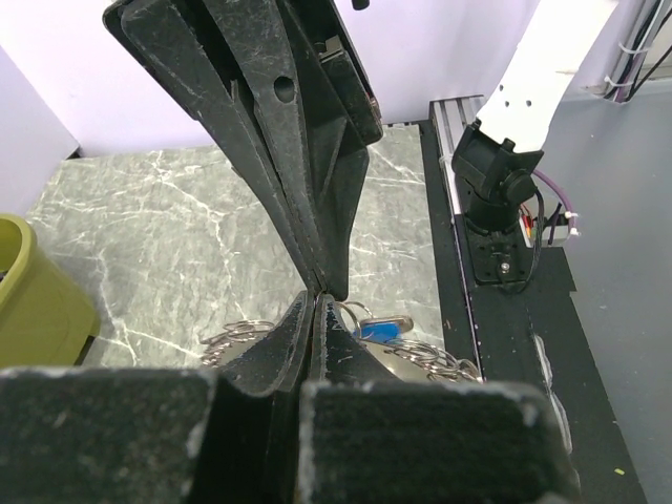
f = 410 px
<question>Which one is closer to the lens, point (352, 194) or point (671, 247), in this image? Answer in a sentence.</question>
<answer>Between point (352, 194) and point (671, 247), the lens is nearest to point (352, 194).</answer>
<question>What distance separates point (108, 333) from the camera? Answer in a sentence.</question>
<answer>From where the picture was taken, point (108, 333) is about 54.9 cm away.</answer>
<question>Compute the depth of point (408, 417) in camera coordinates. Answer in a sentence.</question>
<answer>The estimated depth of point (408, 417) from the camera is 3.2 cm.</answer>
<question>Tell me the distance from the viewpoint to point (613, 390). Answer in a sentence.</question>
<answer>Measured from the camera, point (613, 390) is 40.9 cm away.</answer>
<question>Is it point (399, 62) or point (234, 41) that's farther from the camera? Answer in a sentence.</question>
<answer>Seen from the camera, of point (399, 62) and point (234, 41) the further one is point (399, 62).</answer>
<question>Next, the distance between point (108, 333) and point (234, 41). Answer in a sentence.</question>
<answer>The straight-line distance between point (108, 333) and point (234, 41) is 52.8 cm.</answer>
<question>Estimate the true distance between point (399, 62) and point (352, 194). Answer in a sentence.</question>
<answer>From point (399, 62) to point (352, 194) it is 58.7 cm.</answer>
